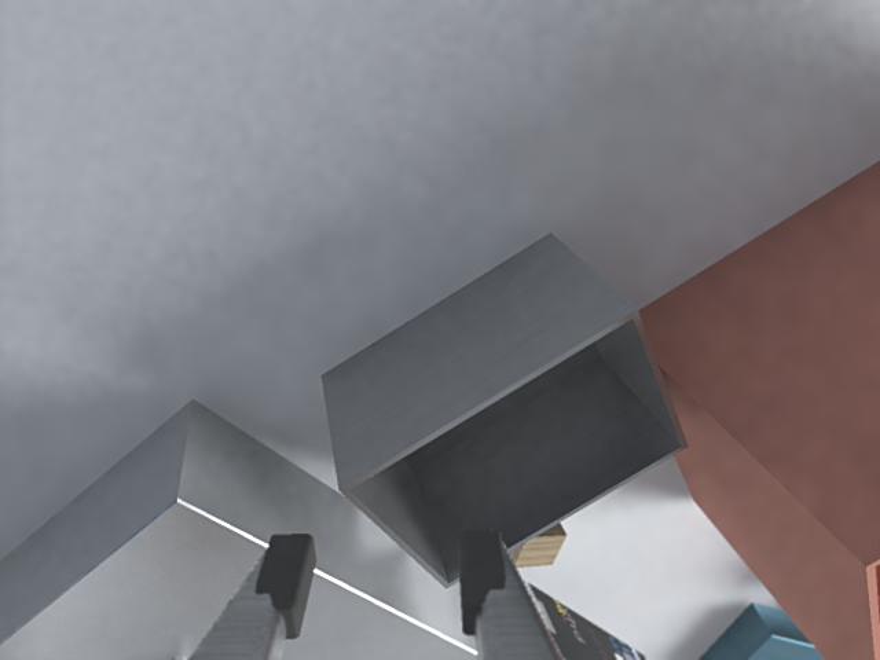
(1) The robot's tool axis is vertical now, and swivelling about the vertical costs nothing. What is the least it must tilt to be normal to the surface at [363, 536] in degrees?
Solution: 90
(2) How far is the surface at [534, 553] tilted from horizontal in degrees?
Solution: 0
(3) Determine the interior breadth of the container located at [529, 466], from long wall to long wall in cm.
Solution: 5.6
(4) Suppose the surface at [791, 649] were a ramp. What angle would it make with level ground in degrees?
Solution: 14
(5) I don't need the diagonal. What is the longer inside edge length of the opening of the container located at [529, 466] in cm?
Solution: 8.3
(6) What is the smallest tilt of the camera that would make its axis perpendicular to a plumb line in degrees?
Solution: 55
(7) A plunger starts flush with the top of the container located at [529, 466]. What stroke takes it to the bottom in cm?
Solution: 4.8
